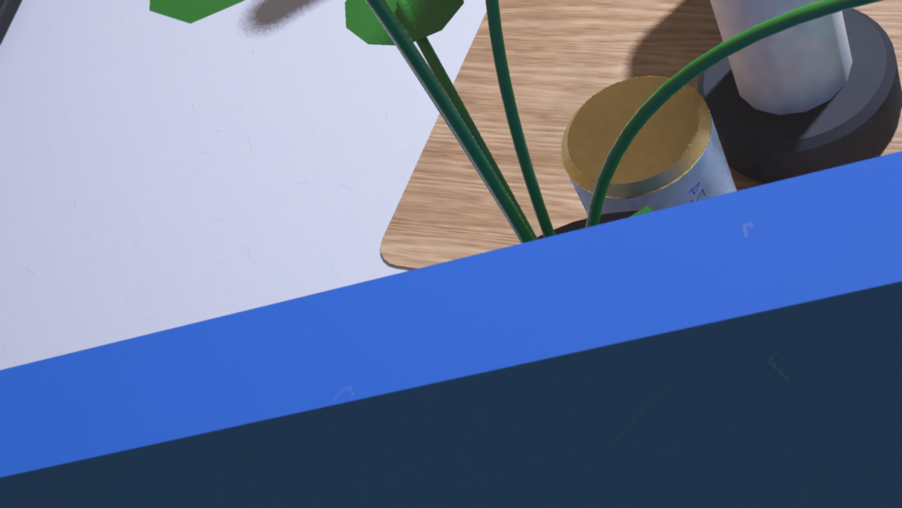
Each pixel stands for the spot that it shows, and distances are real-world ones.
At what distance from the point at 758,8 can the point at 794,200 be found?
45.7 cm

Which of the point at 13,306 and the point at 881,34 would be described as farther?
the point at 13,306

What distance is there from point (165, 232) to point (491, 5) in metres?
0.477

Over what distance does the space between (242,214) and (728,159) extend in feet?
0.973

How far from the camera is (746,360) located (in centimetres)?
18.6

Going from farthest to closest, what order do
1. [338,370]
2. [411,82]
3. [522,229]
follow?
[411,82] > [522,229] > [338,370]

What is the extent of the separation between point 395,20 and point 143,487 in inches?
6.61

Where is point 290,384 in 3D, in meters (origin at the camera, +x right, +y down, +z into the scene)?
(-0.023, 0.019, 0.198)

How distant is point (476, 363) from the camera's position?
18.9 cm

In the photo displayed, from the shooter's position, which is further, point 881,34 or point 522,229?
point 881,34

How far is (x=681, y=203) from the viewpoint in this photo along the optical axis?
1.918 feet

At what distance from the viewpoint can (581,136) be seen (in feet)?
1.967

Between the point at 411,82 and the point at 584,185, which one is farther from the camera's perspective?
the point at 411,82

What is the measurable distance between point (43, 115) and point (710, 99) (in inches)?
19.20

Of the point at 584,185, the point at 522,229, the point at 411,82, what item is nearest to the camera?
the point at 522,229

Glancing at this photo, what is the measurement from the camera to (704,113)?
58.4 centimetres

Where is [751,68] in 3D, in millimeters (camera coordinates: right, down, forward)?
(143, -88, 658)

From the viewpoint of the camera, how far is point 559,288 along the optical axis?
191mm

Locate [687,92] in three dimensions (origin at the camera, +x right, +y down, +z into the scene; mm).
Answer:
(101, -69, 592)

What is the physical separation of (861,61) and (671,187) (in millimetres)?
165

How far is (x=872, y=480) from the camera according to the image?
0.705 ft

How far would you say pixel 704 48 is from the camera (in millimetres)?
768

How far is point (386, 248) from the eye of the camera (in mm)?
770
